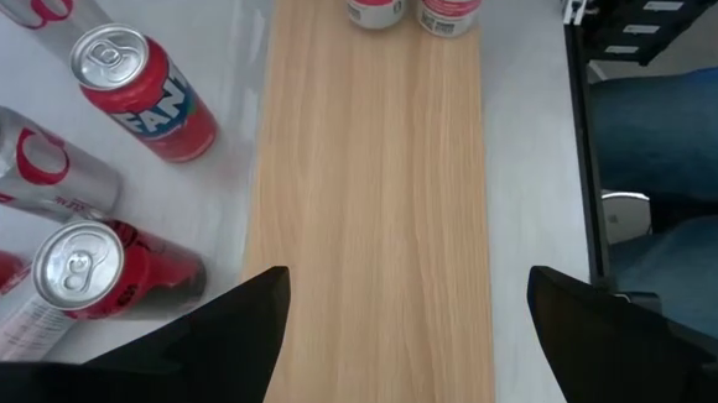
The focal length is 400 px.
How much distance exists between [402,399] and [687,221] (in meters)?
0.49

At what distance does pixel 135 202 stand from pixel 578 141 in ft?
1.44

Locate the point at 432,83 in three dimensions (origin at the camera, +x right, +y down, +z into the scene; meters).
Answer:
(0.067, -0.107, 0.363)

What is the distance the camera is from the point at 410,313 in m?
0.31

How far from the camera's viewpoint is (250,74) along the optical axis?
424 mm

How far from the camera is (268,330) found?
0.293ft

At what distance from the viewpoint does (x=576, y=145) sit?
395 mm

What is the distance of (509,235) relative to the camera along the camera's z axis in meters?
0.37

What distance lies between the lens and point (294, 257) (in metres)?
0.32

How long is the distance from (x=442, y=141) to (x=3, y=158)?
319mm

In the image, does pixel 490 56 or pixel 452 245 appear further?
pixel 490 56

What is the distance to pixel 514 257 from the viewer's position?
1.201 ft

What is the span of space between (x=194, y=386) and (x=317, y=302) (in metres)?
0.26

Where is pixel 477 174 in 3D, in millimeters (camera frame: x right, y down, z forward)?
(101, -22, 339)

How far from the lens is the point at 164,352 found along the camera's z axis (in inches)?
2.39

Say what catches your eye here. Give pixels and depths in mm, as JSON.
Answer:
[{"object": "red Fanta can", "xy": [142, 92], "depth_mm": 288}]

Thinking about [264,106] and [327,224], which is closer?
[327,224]

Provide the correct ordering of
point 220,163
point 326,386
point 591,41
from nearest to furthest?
point 326,386, point 220,163, point 591,41
